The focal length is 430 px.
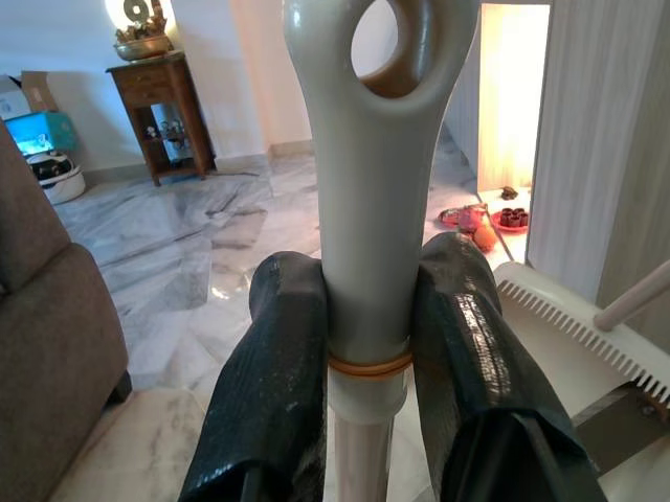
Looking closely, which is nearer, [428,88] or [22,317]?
[428,88]

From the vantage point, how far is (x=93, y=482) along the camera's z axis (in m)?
0.919

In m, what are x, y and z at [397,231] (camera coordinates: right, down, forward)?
(0.011, -0.003, 0.076)

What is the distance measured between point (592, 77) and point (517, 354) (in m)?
0.915

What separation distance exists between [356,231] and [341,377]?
3.9cm

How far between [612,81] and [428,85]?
83.8 centimetres

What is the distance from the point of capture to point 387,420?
0.115m

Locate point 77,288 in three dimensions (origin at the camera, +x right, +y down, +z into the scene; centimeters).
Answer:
(-56.5, 8.6, 92.4)

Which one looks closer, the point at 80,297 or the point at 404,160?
the point at 404,160

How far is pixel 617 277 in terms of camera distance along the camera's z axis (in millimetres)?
811

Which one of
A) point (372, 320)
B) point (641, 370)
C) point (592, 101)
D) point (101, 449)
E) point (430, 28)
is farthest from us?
point (101, 449)

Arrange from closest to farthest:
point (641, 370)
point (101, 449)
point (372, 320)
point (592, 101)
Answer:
point (372, 320) → point (641, 370) → point (592, 101) → point (101, 449)

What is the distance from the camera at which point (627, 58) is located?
0.672 metres

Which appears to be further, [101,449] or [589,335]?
[101,449]

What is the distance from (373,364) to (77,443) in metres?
1.101

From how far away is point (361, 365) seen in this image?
93mm

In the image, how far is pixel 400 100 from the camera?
0.065 metres

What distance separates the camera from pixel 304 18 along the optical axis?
6.0 cm

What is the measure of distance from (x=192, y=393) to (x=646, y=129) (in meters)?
1.118

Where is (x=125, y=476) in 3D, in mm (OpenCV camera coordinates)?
(-461, 495, 920)

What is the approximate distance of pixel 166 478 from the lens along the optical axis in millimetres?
901

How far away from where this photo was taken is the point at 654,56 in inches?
23.94

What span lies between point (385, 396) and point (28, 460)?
0.991 meters
